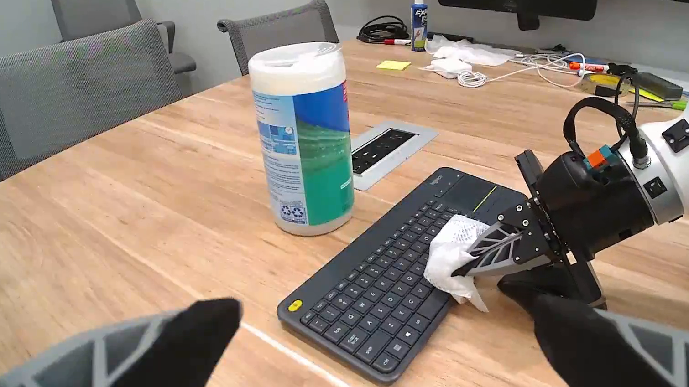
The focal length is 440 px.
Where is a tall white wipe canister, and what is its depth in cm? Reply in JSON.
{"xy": [299, 81], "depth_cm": 45.0}
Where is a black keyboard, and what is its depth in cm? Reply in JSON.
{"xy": [367, 307], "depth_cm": 42.0}
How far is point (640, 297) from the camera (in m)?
0.449
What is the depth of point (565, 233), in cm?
34.0
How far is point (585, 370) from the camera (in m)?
0.088
